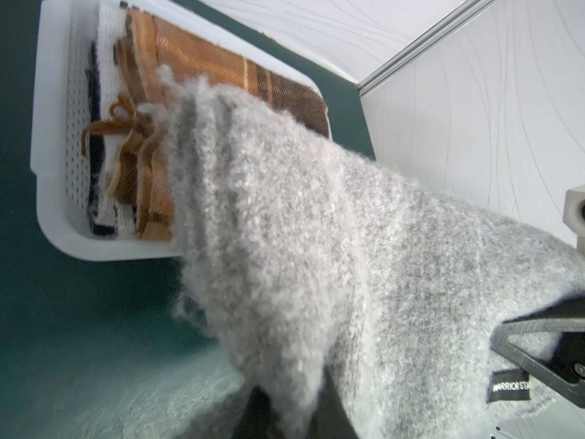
(1) Does the surface at (265, 93) lie beyond 63 cm of the camera? True or false?
Solution: false
(2) How much extra depth does the surface at (485, 188) have over the surface at (458, 249)?
Solution: around 44.0 cm
(3) Straight-line distance, the surface at (485, 188) to the surface at (546, 357)?
Solution: around 55.5 cm
(4) Give the depth of the surface at (565, 321) relative to the camera.
Solution: around 16.3 cm
(5) Report the depth value at the surface at (482, 416).
Solution: around 16.3 cm
(6) So how far away from us is the surface at (546, 357) in this picture?
Solution: around 16.5 cm
(7) Give the depth of the surface at (455, 423) relative to the camera.
Solution: around 15.2 cm
(8) Estimate the real-world distance between the surface at (455, 423) and the surface at (458, 249).
Solution: around 10.0 cm
